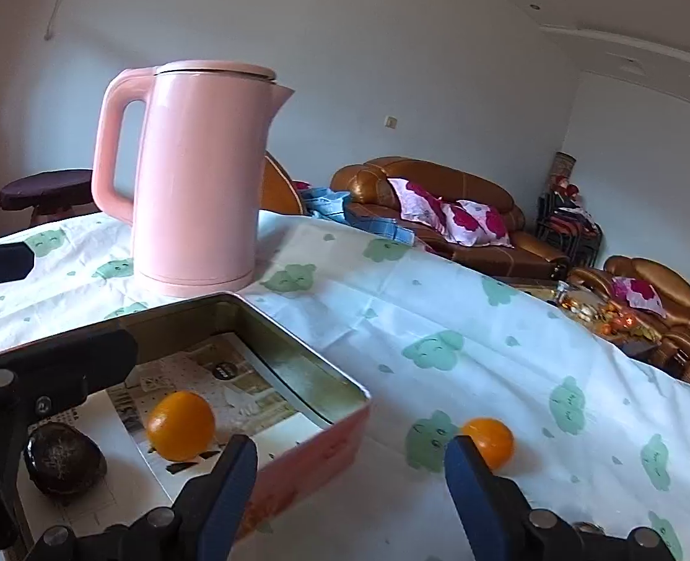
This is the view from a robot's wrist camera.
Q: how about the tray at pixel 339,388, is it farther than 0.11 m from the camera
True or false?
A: true
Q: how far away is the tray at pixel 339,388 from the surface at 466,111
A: 3.48 m
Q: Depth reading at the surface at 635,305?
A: 2.50 m
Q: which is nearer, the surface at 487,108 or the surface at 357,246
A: the surface at 357,246
